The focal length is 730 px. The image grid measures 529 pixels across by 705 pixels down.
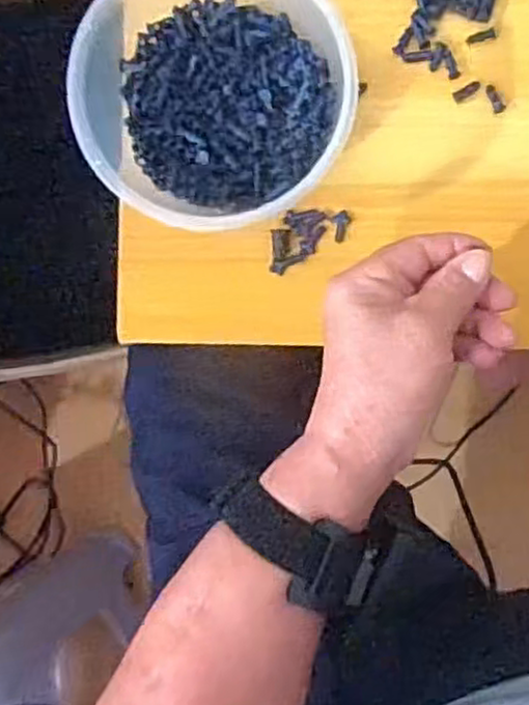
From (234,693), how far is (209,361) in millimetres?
197

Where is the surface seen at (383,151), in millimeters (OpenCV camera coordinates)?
(69, -116, 410)

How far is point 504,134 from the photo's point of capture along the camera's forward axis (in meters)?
0.393

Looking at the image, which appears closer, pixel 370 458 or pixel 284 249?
pixel 370 458

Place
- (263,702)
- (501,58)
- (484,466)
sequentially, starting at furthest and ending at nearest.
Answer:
(484,466) > (501,58) > (263,702)

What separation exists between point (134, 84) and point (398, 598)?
13.14 inches

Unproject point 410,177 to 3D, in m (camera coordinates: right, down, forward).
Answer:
(0.085, -0.102, 0.409)

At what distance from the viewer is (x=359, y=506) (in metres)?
0.326

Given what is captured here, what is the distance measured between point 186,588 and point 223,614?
0.84 inches

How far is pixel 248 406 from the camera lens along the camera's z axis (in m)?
0.444

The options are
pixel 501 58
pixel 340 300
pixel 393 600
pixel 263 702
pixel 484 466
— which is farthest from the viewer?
pixel 484 466

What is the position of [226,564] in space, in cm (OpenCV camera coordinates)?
(-1.4, 8.9, 32.1)

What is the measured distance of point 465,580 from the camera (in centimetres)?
45.7

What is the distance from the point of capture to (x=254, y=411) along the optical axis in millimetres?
442

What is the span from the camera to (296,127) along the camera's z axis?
0.402 meters

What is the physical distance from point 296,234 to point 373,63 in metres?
0.108

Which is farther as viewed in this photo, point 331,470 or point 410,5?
point 410,5

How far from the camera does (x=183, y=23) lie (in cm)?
40.6

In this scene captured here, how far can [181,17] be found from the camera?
0.406 m

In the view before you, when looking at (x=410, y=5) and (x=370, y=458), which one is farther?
(x=410, y=5)

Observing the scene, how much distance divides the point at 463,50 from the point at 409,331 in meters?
0.184

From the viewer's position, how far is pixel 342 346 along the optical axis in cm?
33.1

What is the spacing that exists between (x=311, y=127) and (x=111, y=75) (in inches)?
4.33
